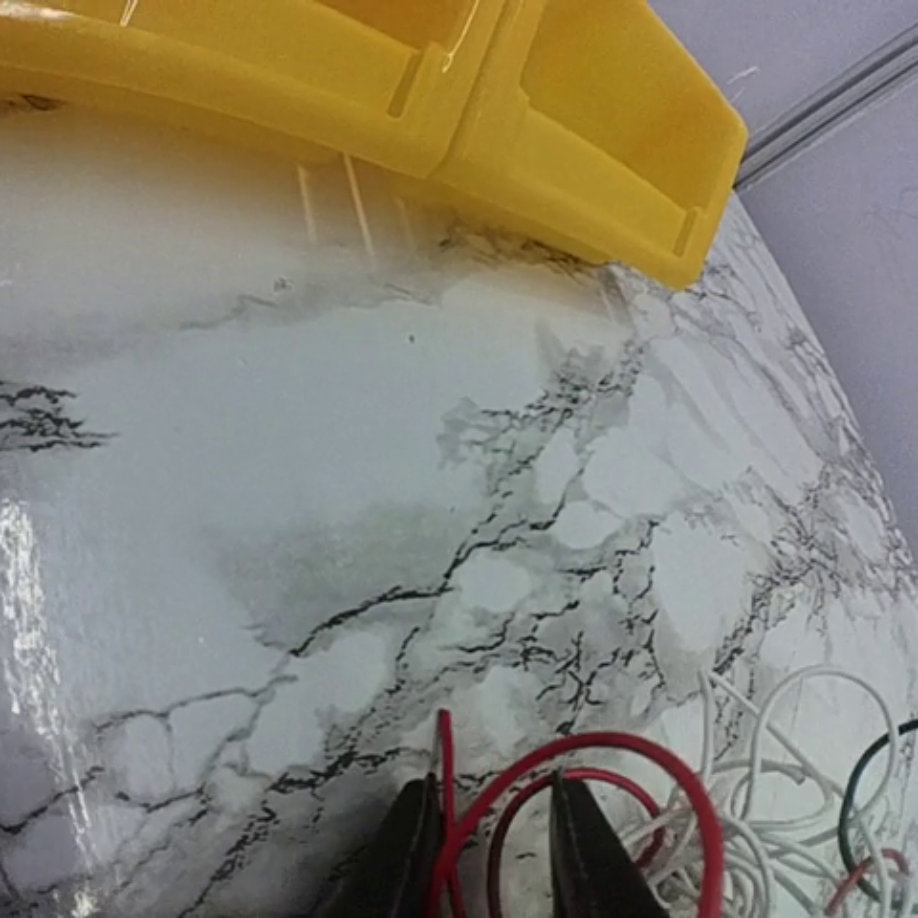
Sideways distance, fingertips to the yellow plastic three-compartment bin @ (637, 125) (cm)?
Approximately 5.6 centimetres right.
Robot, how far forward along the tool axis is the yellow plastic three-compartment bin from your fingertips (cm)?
19.5 centimetres from the fingertips.
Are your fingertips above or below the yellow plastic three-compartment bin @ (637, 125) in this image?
The fingertips appear below the yellow plastic three-compartment bin @ (637, 125) in the image.
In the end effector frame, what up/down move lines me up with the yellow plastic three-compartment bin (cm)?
Just 11.7 centimetres up.
